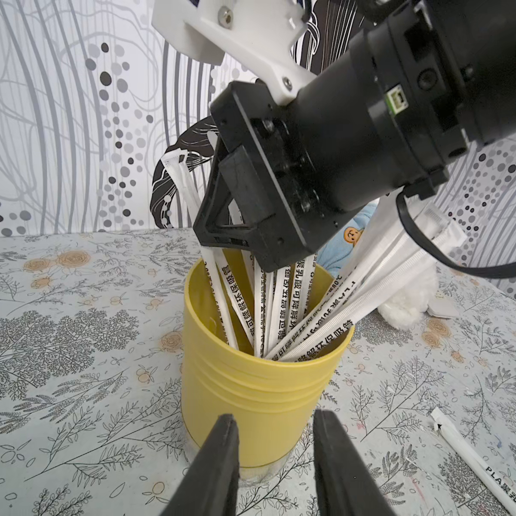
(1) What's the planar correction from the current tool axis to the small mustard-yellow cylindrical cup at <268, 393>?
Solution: It's 0.2 cm to the left and 5.1 cm down in the gripper's frame.
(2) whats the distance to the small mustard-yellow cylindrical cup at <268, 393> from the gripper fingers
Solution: Something like 7.5 cm.
